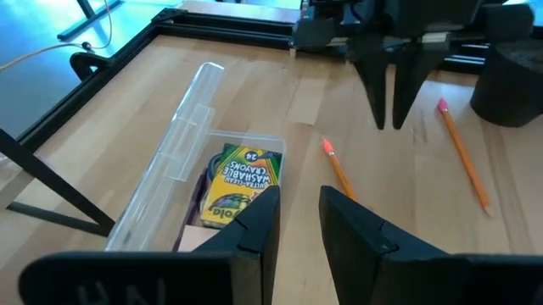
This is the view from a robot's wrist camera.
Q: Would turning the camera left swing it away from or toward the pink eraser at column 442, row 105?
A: away from
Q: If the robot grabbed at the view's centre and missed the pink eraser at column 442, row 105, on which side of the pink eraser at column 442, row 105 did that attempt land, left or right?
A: left
